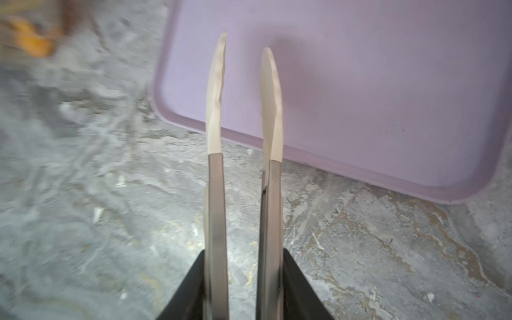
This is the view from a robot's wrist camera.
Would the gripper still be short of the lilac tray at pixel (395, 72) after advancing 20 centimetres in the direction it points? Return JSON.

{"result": false}

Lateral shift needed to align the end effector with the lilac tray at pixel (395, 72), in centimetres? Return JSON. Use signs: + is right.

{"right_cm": 12.9}

